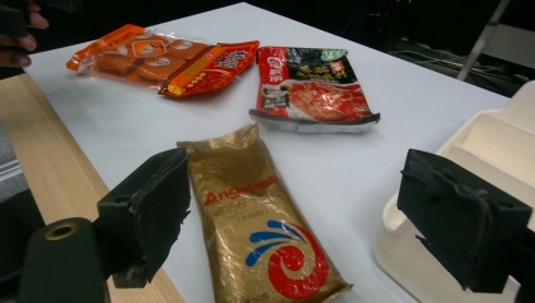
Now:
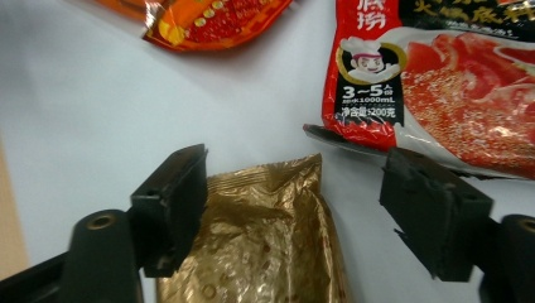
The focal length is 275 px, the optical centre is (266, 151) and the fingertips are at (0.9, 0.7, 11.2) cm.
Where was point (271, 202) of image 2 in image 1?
[237, 147]
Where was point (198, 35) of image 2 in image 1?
[190, 90]
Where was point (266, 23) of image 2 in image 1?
[226, 83]
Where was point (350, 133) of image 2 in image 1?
[268, 112]
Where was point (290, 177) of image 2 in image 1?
[245, 135]
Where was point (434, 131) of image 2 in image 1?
[302, 109]
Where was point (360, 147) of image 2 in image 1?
[273, 117]
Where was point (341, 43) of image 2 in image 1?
[262, 85]
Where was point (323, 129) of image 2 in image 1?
[257, 110]
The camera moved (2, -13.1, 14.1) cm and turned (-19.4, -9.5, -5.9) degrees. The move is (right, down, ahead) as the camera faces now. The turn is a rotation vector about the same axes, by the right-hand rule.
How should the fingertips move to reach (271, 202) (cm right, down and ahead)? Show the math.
Same point in image 1: (237, 147)
Lens distortion: small
Without the rotation = (237, 147) rotated by (19.4, 9.5, 5.9) degrees = (288, 49)
Shift in y = 49 − 202 = -153 px
Pixels from centre = 49 − 151 = -102 px
Depth = (focal length × move down − pixels from centre × move ahead) ÷ shift = (275 × (-13.1) − (-102) × 14.1) ÷ (-153) = (-3602.5 − (-1438.2)) ÷ (-153) = -2164.3 ÷ (-153) = 14.1 cm
Right of the camera = (x − centre x) × depth ÷ focal length = (271 − 266) × 14.1 ÷ 275 = 0.3 cm
Down from the camera = (y − centre y) × depth ÷ focal length = (202 − 151) × 14.1 ÷ 275 = 2.6 cm
Offset = (right, down, depth) − fingertips = (0.3, 2.6, 14.1) − (0.9, 0.7, 11.2) = (-0.6, 1.9, 2.9) cm
If I closed now, would that point be between the fingertips? no
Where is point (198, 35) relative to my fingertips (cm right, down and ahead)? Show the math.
Same point in image 1: (190, 90)
Lens distortion: small
Without the rotation = (190, 90) rotated by (19.4, 9.5, 5.9) degrees = (243, -23)
Shift in y = -23 − 35 = -58 px
Pixels from centre = -23 − 151 = -174 px
Depth = (focal length × move down − pixels from centre × move ahead) ÷ shift = (275 × (-13.1) − (-174) × 14.1) ÷ (-58) = (-3602.5 − (-2453.4)) ÷ (-58) = -1149.1 ÷ (-58) = 19.8 cm
Right of the camera = (x − centre x) × depth ÷ focal length = (198 − 266) × 19.8 ÷ 275 = -4.9 cm
Down from the camera = (y − centre y) × depth ÷ focal length = (35 − 151) × 19.8 ÷ 275 = -8.4 cm
Offset = (right, down, depth) − fingertips = (-4.9, -8.4, 19.8) − (0.9, 0.7, 11.2) = (-5.8, -9.1, 8.6) cm
If I closed now, would that point be between the fingertips? no
